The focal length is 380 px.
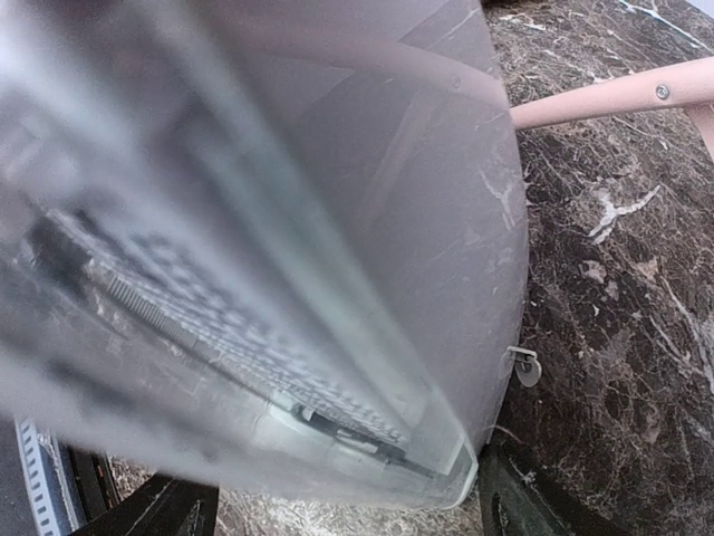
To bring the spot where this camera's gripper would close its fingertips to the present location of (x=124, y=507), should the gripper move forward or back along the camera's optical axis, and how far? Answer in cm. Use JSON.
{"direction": "back", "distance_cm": 3.7}

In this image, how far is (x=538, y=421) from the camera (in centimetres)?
15.9

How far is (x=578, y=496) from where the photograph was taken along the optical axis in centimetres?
13.8

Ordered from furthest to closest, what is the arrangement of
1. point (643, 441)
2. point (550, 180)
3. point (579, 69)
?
point (579, 69)
point (550, 180)
point (643, 441)

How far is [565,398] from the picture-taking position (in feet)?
0.523

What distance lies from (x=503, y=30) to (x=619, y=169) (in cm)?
16.6

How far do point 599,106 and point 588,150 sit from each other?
118mm

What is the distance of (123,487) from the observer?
0.201m

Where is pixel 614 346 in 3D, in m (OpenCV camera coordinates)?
(0.137, 0.040, 0.160)

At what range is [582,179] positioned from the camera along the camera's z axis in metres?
0.200

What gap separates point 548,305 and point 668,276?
80 mm

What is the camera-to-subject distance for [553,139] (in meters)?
0.216

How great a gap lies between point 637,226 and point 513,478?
0.185 m

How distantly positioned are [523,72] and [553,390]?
0.228 m

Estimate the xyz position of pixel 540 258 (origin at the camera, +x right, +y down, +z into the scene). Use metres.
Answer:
(0.106, -0.006, 0.190)

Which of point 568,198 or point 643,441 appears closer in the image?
point 643,441

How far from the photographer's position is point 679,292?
0.157 m

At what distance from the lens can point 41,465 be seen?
0.727ft

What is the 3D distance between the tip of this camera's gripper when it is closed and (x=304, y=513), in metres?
0.110

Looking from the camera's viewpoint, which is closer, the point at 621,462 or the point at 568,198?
the point at 621,462

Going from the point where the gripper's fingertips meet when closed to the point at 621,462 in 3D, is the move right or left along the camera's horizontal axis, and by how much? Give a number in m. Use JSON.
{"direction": "right", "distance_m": 0.134}

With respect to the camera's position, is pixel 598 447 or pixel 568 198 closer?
pixel 598 447

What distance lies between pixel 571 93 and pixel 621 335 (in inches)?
4.84

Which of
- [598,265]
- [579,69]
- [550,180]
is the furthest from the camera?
[579,69]

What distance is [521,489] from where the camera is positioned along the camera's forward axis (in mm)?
69

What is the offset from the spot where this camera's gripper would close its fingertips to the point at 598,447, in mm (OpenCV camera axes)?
(122, 35, 51)

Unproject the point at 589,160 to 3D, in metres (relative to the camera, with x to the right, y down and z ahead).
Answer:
(0.155, -0.069, 0.203)
